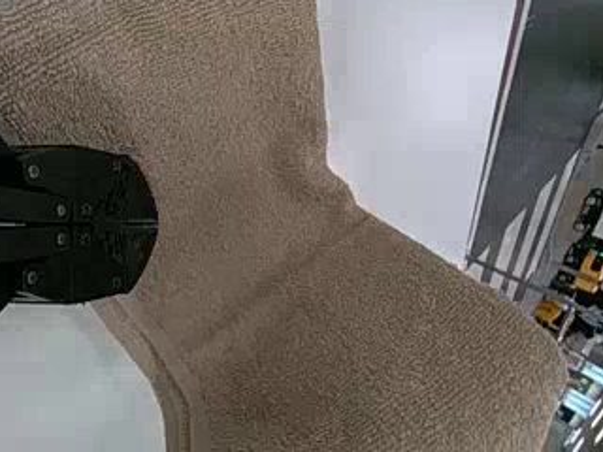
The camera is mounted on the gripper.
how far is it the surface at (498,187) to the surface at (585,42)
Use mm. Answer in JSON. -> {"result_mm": 1616}
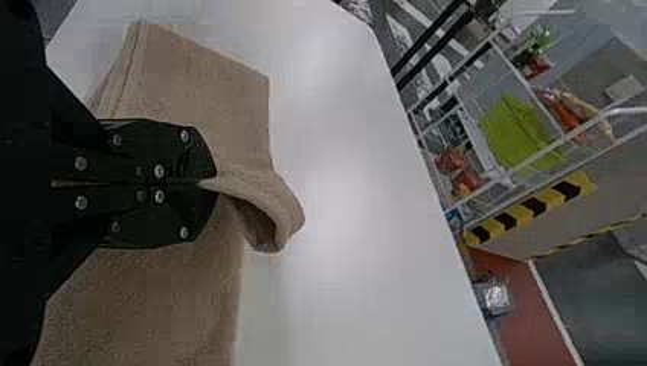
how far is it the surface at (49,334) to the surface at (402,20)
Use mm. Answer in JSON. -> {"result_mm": 5392}
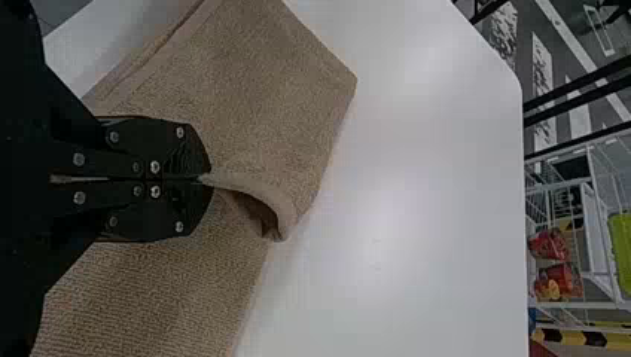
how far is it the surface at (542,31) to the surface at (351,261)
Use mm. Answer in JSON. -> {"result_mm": 5056}
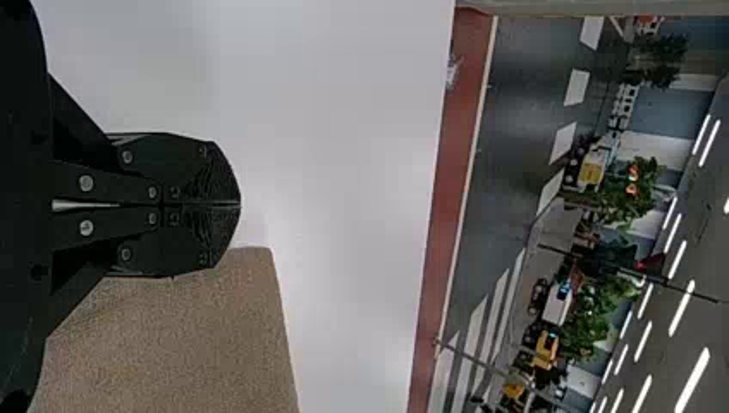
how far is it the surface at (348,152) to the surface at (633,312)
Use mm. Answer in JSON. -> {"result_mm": 11174}
